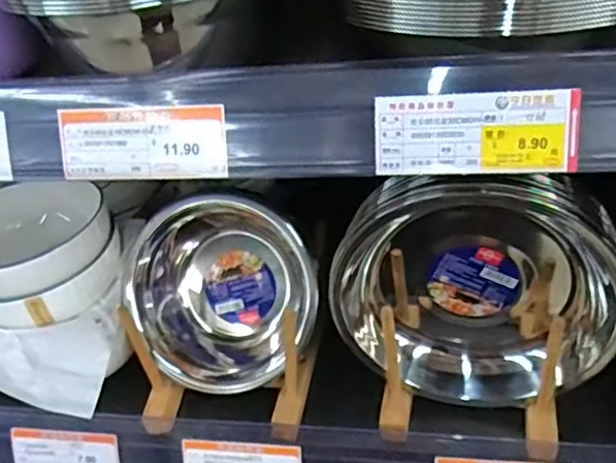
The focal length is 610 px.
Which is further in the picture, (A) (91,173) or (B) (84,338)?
(B) (84,338)

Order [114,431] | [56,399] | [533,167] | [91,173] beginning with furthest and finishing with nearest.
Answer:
[114,431] → [56,399] → [91,173] → [533,167]

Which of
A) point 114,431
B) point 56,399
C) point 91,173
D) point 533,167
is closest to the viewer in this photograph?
point 533,167

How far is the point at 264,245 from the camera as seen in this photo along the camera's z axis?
0.532 metres

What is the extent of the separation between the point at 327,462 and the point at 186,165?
266mm

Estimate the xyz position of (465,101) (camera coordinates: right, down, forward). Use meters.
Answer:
(0.076, -0.062, 0.295)

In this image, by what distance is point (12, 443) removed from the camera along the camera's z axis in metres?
0.513

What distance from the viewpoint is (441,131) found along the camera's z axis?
300 millimetres

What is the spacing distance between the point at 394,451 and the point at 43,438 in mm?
291

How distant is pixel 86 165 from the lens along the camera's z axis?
0.340 metres

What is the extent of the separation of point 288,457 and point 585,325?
0.778 ft

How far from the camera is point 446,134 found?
30.1 centimetres

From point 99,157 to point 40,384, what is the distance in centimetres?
19.2

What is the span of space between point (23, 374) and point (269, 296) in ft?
0.656

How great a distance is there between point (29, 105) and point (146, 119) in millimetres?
68

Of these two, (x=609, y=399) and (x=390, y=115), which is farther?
(x=609, y=399)

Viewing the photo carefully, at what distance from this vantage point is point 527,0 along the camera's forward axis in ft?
1.035

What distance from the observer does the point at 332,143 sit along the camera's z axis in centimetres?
32.0

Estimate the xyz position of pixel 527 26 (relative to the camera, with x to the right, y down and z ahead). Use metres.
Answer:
(0.116, -0.108, 0.323)

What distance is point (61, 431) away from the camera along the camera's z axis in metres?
0.511

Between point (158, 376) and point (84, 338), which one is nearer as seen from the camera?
point (84, 338)

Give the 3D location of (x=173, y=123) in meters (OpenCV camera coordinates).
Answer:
(-0.071, -0.057, 0.325)

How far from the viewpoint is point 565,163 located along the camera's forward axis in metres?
0.291
